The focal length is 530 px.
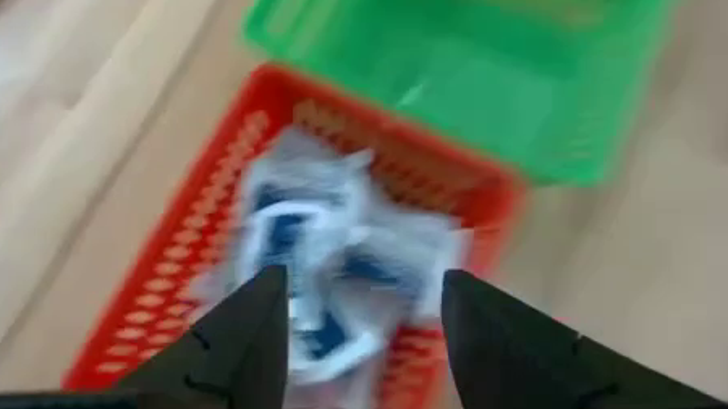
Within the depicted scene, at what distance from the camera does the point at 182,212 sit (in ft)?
0.65

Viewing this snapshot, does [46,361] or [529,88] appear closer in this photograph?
[46,361]

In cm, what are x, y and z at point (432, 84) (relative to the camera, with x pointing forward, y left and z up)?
(26.7, -3.4, 6.0)

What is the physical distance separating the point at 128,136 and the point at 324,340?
150mm

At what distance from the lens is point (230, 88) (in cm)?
26.6

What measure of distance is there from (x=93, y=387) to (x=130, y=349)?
0.02 m

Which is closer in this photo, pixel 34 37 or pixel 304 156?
pixel 304 156

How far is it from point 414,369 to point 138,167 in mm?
166

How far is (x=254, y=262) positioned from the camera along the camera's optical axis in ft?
0.66

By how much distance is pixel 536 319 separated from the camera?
8.3 centimetres

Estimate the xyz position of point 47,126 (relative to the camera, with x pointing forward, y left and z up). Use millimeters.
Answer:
(258, 164, 40)

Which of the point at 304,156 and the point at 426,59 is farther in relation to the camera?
the point at 426,59

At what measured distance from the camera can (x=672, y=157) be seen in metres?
0.26

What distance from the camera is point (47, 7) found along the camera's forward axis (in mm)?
277

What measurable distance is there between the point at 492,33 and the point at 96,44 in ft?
0.69

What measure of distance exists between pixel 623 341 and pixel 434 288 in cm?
9.8

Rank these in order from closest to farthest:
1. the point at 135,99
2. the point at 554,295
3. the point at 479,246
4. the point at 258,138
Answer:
1. the point at 479,246
2. the point at 258,138
3. the point at 554,295
4. the point at 135,99

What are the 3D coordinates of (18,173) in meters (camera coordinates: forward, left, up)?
(0.251, 0.175, 0.016)

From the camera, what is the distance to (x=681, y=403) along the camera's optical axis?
0.06m

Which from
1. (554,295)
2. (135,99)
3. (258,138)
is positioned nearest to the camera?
(258,138)

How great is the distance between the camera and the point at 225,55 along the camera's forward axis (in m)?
0.27

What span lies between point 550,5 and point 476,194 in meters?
0.12

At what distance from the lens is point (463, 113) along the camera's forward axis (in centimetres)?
26.4
